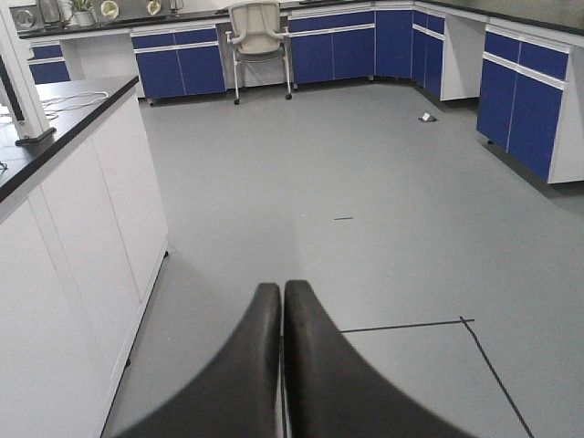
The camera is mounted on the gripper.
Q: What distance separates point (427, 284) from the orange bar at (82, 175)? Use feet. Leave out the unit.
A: not in view
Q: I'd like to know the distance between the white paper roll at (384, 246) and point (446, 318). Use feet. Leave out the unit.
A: white paper roll not found
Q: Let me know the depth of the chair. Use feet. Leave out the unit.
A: 13.1
